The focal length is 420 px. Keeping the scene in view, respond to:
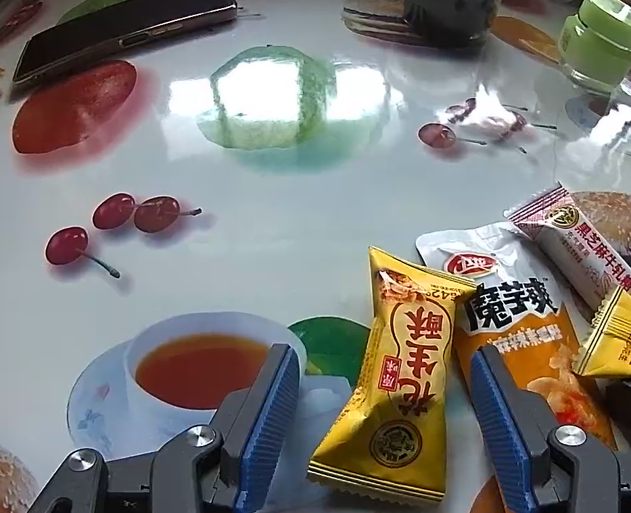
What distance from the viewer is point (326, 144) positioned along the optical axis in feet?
0.599

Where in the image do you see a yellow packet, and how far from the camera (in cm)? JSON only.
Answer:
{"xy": [401, 378], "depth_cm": 10.8}

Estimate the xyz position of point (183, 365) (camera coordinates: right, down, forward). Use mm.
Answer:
(-44, 35, 129)

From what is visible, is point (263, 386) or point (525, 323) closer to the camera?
point (263, 386)

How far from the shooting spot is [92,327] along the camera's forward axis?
13.4 centimetres

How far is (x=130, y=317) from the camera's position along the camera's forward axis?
5.37 inches

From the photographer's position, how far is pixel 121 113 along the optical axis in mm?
193

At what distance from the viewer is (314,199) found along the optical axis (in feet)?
0.542

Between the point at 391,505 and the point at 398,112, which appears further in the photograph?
the point at 398,112

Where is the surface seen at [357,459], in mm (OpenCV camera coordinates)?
(10, 56, 105)

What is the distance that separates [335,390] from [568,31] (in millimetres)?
282

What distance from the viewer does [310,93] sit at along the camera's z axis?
0.666 feet

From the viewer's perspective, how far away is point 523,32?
27.0 centimetres

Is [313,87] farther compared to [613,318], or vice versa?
[313,87]

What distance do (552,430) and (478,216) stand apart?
10.9 cm

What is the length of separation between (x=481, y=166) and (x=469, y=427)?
0.119 meters

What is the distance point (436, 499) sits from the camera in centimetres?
10.2

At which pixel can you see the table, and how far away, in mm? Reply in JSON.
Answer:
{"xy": [262, 216], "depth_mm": 160}

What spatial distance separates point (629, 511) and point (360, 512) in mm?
76
